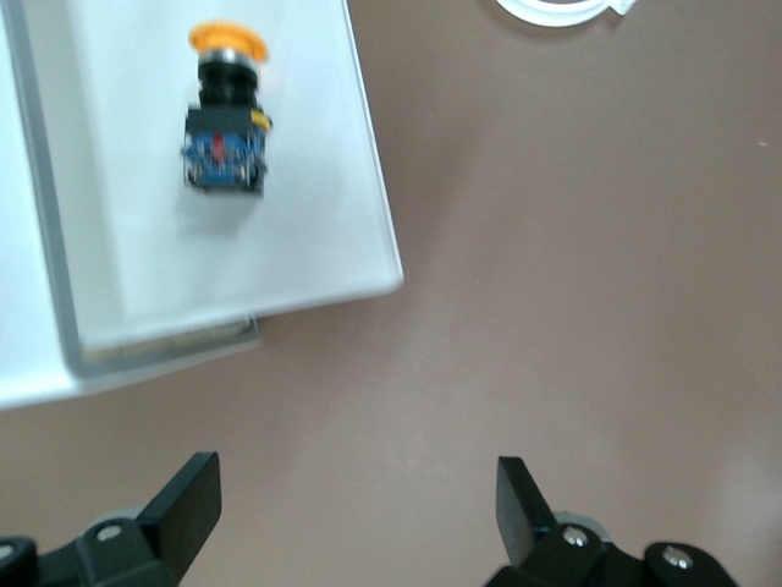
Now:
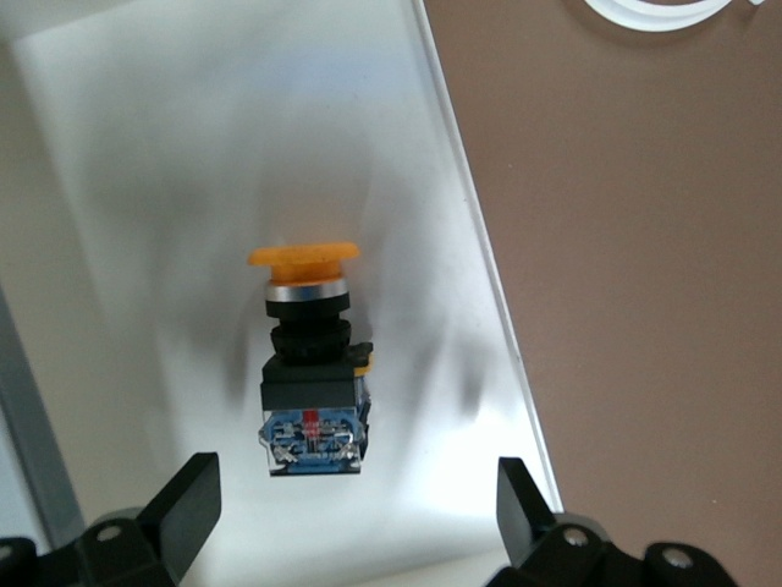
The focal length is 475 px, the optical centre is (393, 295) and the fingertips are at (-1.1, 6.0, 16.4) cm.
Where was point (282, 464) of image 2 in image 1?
[194, 176]
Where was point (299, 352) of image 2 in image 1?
[215, 95]
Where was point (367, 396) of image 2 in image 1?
[263, 153]
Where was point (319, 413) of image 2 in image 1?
[224, 140]
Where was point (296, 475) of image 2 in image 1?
[203, 189]
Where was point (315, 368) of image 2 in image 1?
[225, 107]
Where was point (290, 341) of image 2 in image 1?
[210, 87]
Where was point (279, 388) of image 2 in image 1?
[197, 113]
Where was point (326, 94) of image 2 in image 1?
out of view
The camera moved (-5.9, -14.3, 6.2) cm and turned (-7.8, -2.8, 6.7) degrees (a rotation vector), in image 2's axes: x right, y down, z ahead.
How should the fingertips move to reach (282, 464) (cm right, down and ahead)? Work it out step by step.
In image 1: (194, 176)
Lens distortion: small
Corrected for the turn = (194, 176) rotated by (7.8, 2.8, -6.7) degrees = (197, 131)
Parallax in y = 131 - 464 = -333 px
Pixels from centre = 131 - 295 = -164 px
Depth = (focal length * move down - pixels from centre * move ahead) / parallax = (475 * (-14.3) - (-164) * 6.2) / (-333) = (-6792.5 - (-1016.8)) / (-333) = -5775.7 / (-333) = 17.3 cm
Right of the camera = (x - centre x) * depth / focal length = (282 - 393) * 17.3 / 475 = -4.0 cm
Down from the camera = (y - centre y) * depth / focal length = (464 - 295) * 17.3 / 475 = 6.2 cm
From the fingertips = (right, down, depth) - fingertips = (-4.0, 6.2, 17.3) - (-1.1, 6.0, 16.4) = (-2.9, 0.2, 0.9) cm
Between the fingers? maybe
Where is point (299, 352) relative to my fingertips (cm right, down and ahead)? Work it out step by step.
In image 1: (215, 95)
Lens distortion: small
Corrected for the turn = (215, 95) rotated by (7.8, 2.8, -6.7) degrees = (203, 41)
Parallax in y = 41 - 352 = -311 px
Pixels from centre = 41 - 295 = -254 px
Depth = (focal length * move down - pixels from centre * move ahead) / parallax = (475 * (-14.3) - (-254) * 6.2) / (-311) = (-6792.5 - (-1574.8)) / (-311) = -5217.7 / (-311) = 16.8 cm
Right of the camera = (x - centre x) * depth / focal length = (299 - 393) * 16.8 / 475 = -3.3 cm
Down from the camera = (y - centre y) * depth / focal length = (352 - 295) * 16.8 / 475 = 2.0 cm
From the fingertips = (right, down, depth) - fingertips = (-3.3, 2.0, 16.8) - (-1.1, 6.0, 16.4) = (-2.2, -4.0, 0.4) cm
Between the fingers? no
